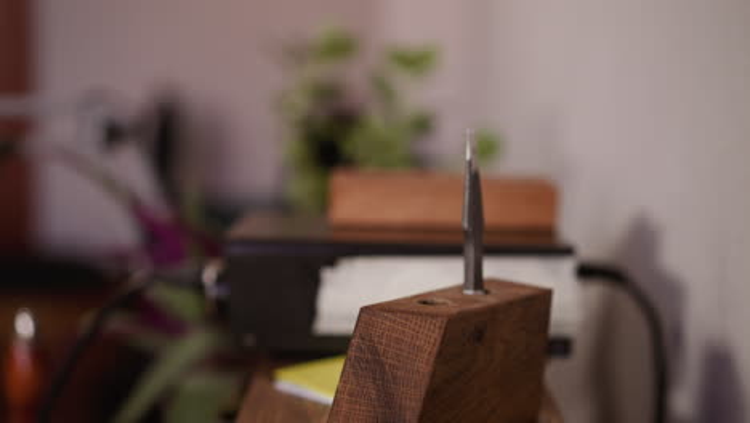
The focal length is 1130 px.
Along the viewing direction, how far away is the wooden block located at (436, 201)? ~30.9 inches
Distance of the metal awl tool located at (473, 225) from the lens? ~24.1 inches
